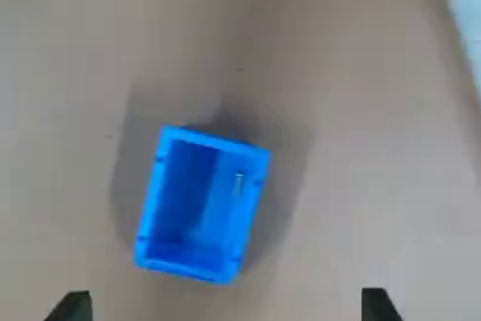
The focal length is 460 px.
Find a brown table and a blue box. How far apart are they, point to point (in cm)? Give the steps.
Brown table: at (19, 24), depth: about 51.3 cm
Blue box: at (199, 207), depth: about 55.3 cm
Offset in the image plane: about 29.2 cm
Depth offset = 55.3 - 51.3 = 4.0 cm
Straight-line distance = sqrt(offset in the image plane^2 + depth offset^2) = sqrt(29.2^2 + 4.0^2) = 29.5 cm
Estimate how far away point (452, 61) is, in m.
0.54
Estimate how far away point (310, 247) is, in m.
0.57
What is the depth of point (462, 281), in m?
0.59
